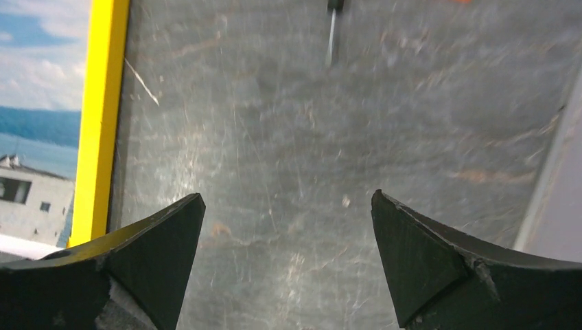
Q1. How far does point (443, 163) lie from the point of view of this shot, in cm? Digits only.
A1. 26.2

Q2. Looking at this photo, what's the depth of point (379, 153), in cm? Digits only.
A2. 26.7

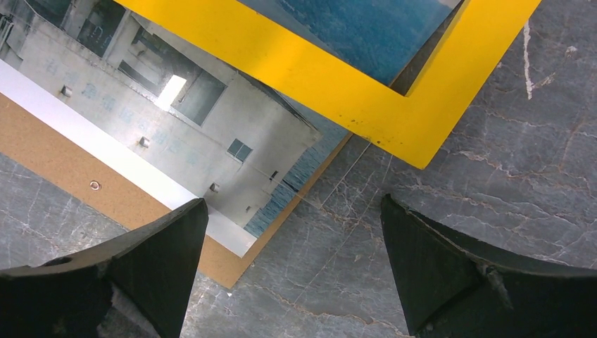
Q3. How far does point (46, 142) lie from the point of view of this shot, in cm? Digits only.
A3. 14.7

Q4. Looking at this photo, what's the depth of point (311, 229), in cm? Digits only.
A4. 16.0

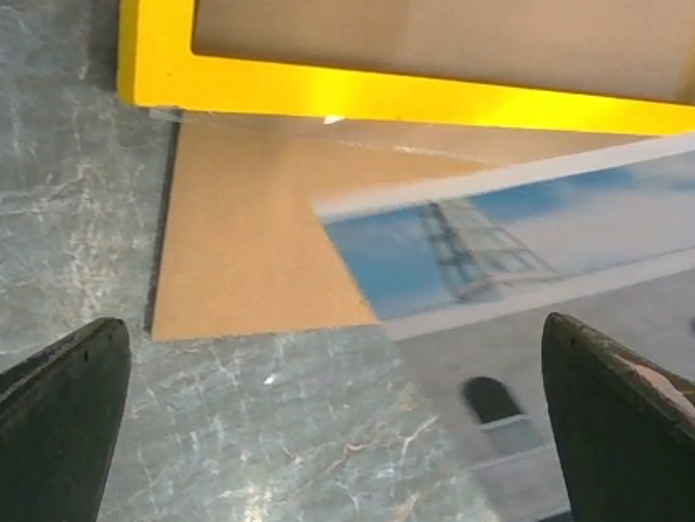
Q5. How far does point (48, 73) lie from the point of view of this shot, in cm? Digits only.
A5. 25.2

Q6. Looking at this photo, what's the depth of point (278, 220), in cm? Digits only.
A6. 32.8

